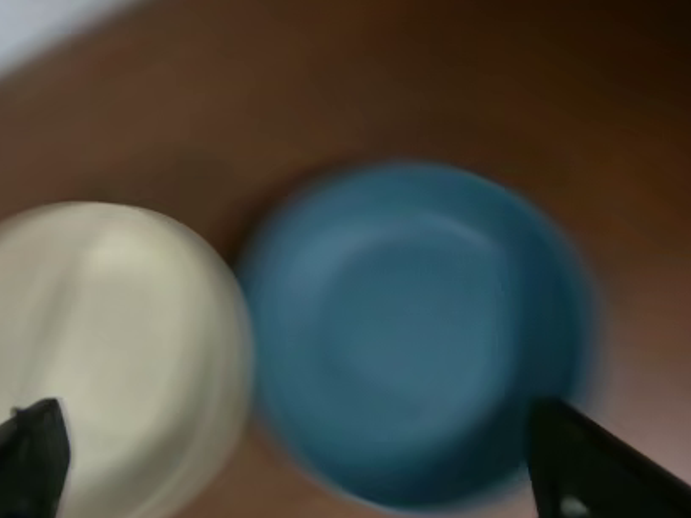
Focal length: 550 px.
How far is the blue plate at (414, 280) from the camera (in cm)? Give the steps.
Real size ≈ 20.3 cm
Edge pixels: (257, 361), (592, 311)
Size in pixels = sqrt((592 - 257)^2 + (361 - 311)^2) = 339 px
Depth = focal length * real size / size in pixels = 550 * 20.3 / 339 = 32.9 cm
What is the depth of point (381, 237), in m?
0.37
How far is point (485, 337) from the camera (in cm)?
35.0
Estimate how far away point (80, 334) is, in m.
0.38
